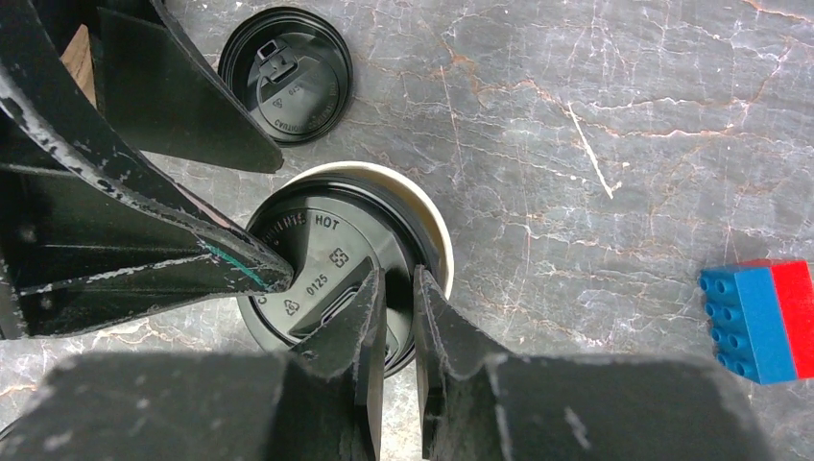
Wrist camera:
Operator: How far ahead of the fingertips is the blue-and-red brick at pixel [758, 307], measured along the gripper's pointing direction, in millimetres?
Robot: The blue-and-red brick at pixel [758, 307]: 31 mm.
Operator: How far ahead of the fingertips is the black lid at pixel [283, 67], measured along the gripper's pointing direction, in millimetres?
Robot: The black lid at pixel [283, 67]: 186 mm.
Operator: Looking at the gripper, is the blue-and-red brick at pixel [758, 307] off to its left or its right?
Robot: My answer: right.
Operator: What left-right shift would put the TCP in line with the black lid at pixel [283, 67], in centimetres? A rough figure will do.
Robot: 8 cm to the left.
